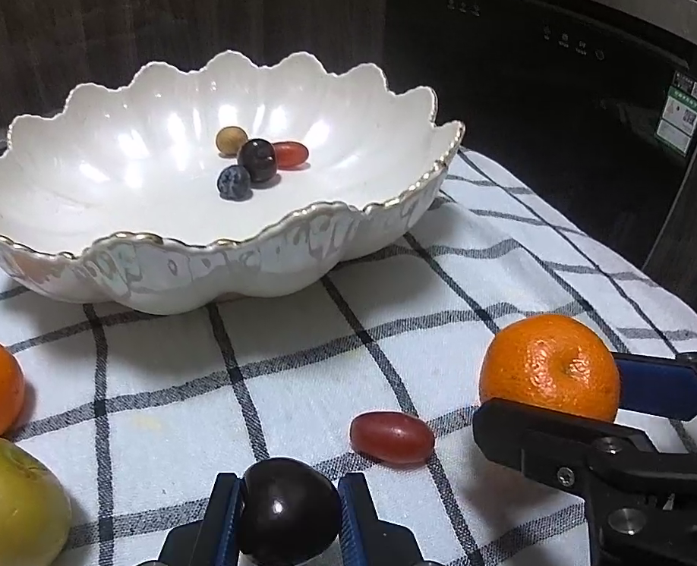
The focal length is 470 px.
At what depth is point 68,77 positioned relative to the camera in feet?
1.96

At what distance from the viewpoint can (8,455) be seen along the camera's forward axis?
106mm

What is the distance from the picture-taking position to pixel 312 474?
0.11m

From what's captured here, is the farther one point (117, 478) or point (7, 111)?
point (7, 111)

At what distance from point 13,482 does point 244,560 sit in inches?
2.99

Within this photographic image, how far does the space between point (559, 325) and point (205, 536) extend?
11.5 centimetres

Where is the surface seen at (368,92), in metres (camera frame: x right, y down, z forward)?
(0.017, -0.138, 0.318)

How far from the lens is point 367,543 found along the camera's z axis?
79 mm

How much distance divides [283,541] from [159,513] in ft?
0.21

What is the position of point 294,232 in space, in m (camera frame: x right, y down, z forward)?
(-0.018, -0.017, 0.153)

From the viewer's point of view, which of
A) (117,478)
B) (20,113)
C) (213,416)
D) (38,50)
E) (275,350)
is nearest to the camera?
(117,478)

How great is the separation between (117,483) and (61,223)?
180 mm

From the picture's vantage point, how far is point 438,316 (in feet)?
0.72

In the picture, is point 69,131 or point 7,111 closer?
point 69,131

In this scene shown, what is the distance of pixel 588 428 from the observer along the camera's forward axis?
0.10 m

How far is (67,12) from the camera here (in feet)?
1.75

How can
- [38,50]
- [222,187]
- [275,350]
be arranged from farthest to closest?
[38,50]
[222,187]
[275,350]

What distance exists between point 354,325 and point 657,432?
0.15 m

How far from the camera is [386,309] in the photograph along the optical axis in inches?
8.69

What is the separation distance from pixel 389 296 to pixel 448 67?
0.60m

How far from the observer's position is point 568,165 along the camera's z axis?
0.56 m

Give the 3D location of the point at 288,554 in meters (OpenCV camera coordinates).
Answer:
(-0.013, 0.064, 0.096)

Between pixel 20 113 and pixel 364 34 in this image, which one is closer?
pixel 20 113
